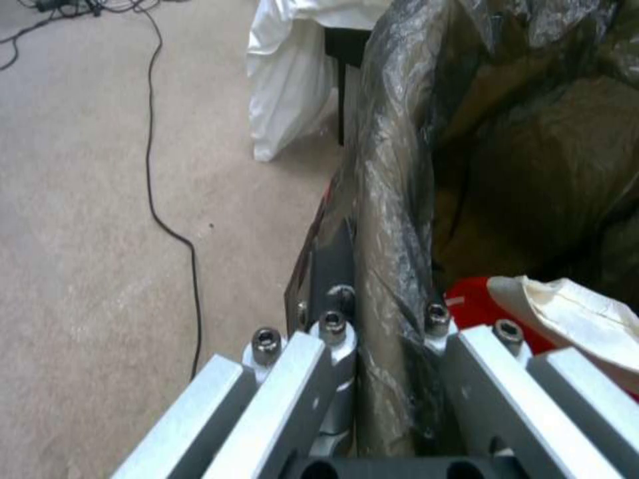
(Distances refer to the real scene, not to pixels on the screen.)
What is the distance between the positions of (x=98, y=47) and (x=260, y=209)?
0.987m

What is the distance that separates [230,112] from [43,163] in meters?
0.487

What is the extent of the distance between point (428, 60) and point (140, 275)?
2.112ft

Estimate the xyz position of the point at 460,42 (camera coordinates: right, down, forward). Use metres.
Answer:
(0.063, -0.070, 0.149)

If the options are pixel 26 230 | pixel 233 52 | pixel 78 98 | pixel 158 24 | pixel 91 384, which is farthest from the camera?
pixel 158 24

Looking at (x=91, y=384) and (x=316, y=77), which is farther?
(x=316, y=77)

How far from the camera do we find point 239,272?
0.627m

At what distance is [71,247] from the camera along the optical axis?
2.197 feet

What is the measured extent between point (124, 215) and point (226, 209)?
22.9 centimetres

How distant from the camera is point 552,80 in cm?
17.8

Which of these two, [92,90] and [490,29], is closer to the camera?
[490,29]

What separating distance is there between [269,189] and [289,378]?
0.692 meters

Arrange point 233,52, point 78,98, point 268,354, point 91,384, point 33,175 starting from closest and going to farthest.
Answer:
point 268,354
point 91,384
point 33,175
point 78,98
point 233,52

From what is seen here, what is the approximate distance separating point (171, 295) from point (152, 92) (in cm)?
64.5

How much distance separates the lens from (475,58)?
0.513ft

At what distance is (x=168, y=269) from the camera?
2.084 ft

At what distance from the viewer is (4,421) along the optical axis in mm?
487

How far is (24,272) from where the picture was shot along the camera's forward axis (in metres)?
0.636

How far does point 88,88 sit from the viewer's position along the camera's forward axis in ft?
3.395

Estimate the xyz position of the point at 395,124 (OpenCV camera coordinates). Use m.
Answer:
(0.027, -0.033, 0.119)

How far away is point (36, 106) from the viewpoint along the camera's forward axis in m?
0.976

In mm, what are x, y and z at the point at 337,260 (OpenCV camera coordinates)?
(6, 5, 128)
